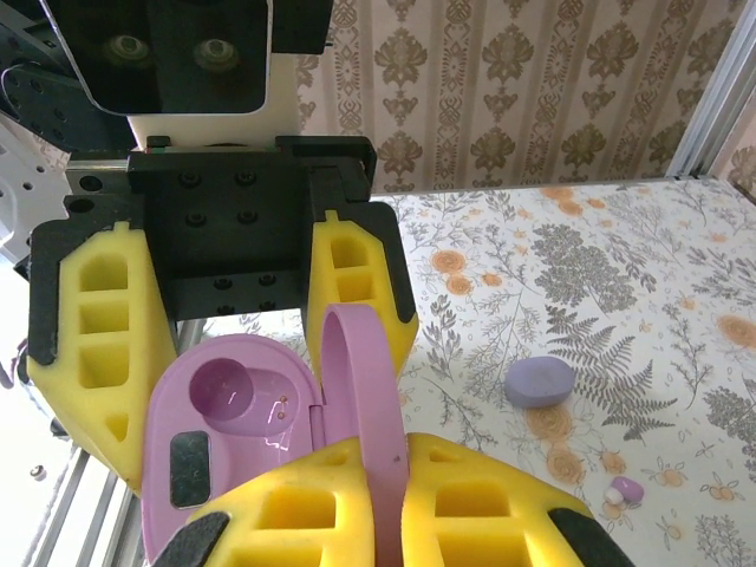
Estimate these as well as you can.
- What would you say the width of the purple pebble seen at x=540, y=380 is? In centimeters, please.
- ~5.9 centimeters.
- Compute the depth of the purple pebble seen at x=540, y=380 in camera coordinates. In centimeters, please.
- ~39.6 centimeters.
